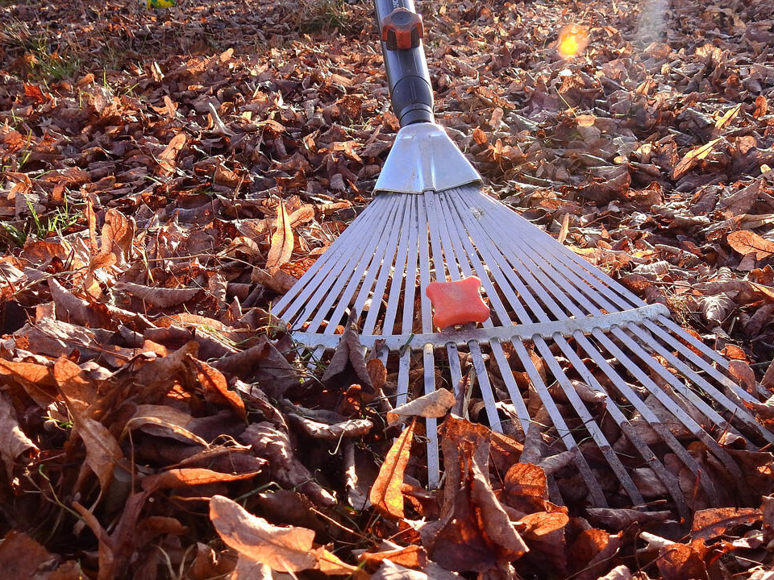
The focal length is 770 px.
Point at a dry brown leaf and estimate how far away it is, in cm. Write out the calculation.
Pixel: (262, 538)
Opposite edges: (210, 511), (316, 564)
Size in pixels = sqrt((316 - 210)^2 + (564 - 511)^2) = 119 px
Real size ≈ 6.2 cm
Depth = focal length * real size / size in pixels = 770 * 6.2 / 119 = 40.1 cm
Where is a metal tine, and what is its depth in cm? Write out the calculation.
Pixel: (524, 355)
Opposite edges: (459, 188), (598, 503)
Size in pixels = sqrt((598 - 459)^2 + (503 - 188)^2) = 344 px
Real size ≈ 27.1 cm
Depth = focal length * real size / size in pixels = 770 * 27.1 / 344 = 60.7 cm
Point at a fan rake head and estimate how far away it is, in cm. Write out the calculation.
Pixel: (526, 342)
Opposite edges: (331, 248), (756, 446)
Size in pixels = sqrt((756 - 331)^2 + (446 - 248)^2) = 469 px
Real size ≈ 39.5 cm
Depth = focal length * real size / size in pixels = 770 * 39.5 / 469 = 64.9 cm
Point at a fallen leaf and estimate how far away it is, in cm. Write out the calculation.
Pixel: (280, 241)
Opposite edges: (276, 267), (283, 201)
Size in pixels = sqrt((283 - 276)^2 + (267 - 201)^2) = 66 px
Real size ≈ 6.4 cm
Depth = focal length * real size / size in pixels = 770 * 6.4 / 66 = 74.7 cm
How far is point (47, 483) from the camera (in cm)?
45.2
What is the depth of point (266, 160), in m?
1.047
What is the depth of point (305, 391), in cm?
56.8
